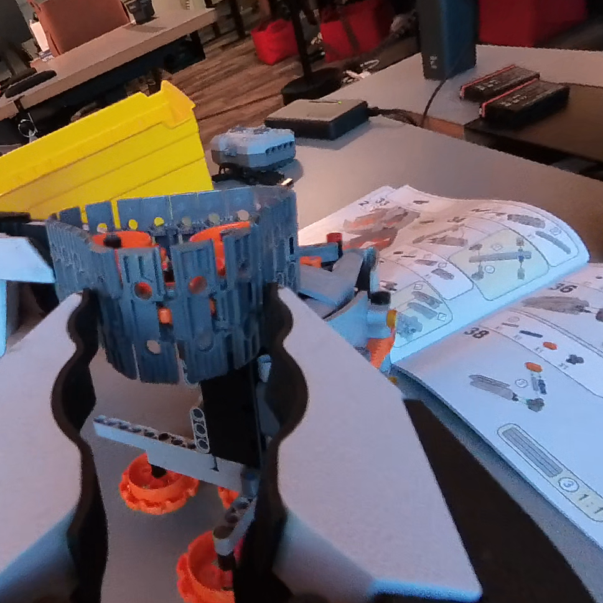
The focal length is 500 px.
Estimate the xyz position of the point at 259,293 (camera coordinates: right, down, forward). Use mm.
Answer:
(-14, -2, 138)

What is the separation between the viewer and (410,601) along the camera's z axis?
0.06 m

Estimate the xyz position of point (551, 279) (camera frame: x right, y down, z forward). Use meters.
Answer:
(0.129, -0.011, 0.317)

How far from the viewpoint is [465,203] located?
0.39 m

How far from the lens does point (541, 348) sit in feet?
0.89

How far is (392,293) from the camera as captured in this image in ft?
1.03

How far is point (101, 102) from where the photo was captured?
5.173ft

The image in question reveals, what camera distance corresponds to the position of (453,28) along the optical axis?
0.62 metres

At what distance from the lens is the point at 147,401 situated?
0.31 m

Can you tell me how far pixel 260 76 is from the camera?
13.692ft

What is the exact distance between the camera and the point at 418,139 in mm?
531
